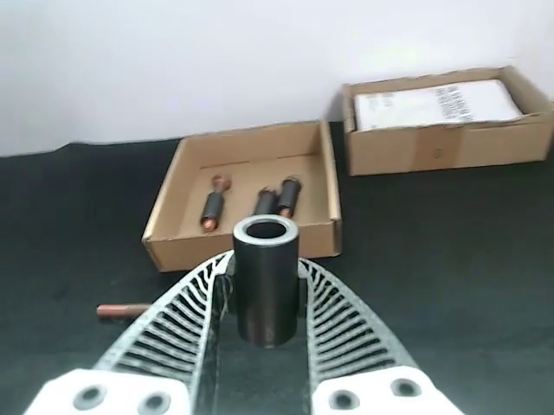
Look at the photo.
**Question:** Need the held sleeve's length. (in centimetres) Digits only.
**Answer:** 4.1

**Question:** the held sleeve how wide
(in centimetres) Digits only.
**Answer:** 1.9

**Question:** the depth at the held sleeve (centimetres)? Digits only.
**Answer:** 11.5

